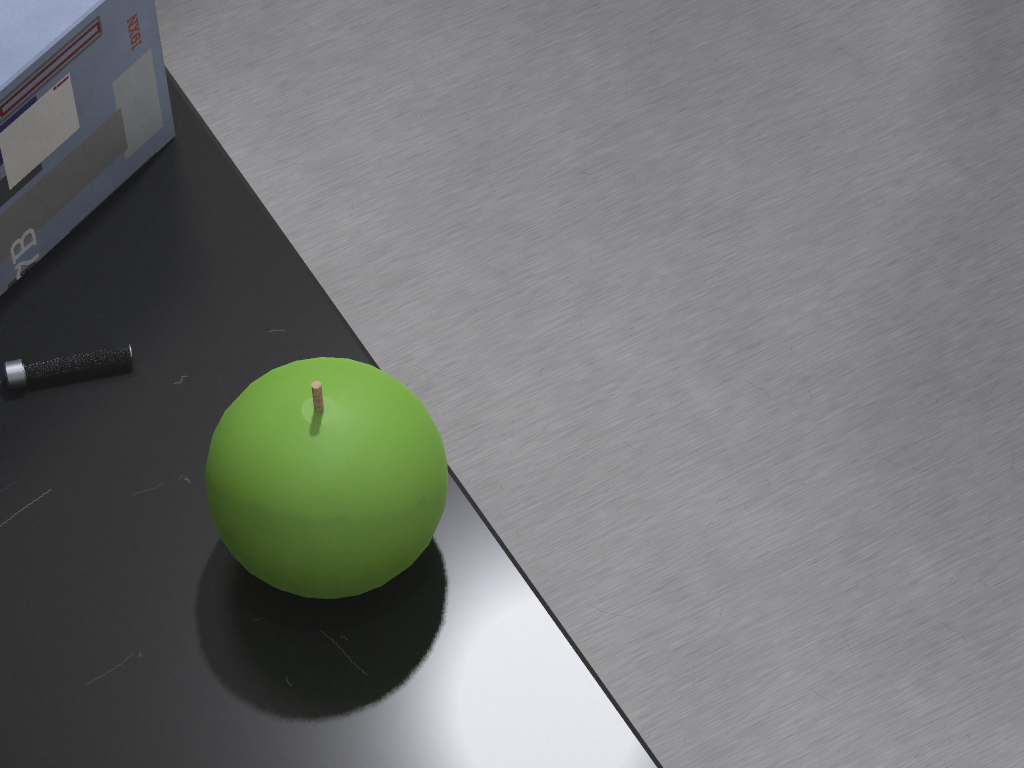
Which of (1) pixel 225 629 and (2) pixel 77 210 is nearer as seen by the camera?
(1) pixel 225 629

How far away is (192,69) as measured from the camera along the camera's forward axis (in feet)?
6.891

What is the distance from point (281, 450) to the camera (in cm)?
77.2

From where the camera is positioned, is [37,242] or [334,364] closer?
[334,364]

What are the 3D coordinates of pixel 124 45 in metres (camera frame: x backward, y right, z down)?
(-0.867, -0.109, -0.095)

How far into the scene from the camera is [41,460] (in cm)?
84.1

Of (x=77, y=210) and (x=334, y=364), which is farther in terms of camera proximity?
(x=77, y=210)

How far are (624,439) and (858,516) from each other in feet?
0.498

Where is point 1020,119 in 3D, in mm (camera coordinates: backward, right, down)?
(-2056, 338, -176)

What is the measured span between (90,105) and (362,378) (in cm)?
13.7

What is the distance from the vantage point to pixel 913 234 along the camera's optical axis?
1.996 metres

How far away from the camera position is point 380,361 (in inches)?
76.38

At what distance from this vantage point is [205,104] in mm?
2080

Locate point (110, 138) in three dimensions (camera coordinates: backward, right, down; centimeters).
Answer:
(-88.4, -11.5, -7.0)

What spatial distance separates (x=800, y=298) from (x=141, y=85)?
44.04 inches

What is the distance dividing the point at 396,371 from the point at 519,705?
115.1 cm

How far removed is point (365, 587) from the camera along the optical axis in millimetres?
789

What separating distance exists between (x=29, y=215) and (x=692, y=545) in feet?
3.344

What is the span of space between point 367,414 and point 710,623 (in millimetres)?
1056

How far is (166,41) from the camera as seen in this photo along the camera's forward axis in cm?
211.7

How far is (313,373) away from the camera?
2.579 feet
